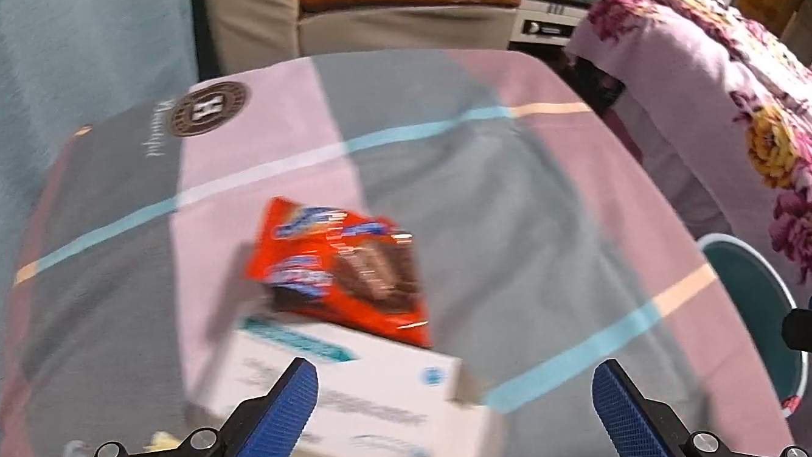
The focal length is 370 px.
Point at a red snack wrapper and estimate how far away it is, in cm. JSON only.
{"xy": [336, 266], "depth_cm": 16.2}
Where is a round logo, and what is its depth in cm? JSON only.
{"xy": [204, 109], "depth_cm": 26.8}
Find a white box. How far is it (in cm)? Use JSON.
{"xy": [400, 431], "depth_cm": 14.9}
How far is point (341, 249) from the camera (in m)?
0.167
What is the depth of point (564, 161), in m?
0.291
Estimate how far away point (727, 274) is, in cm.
40.3
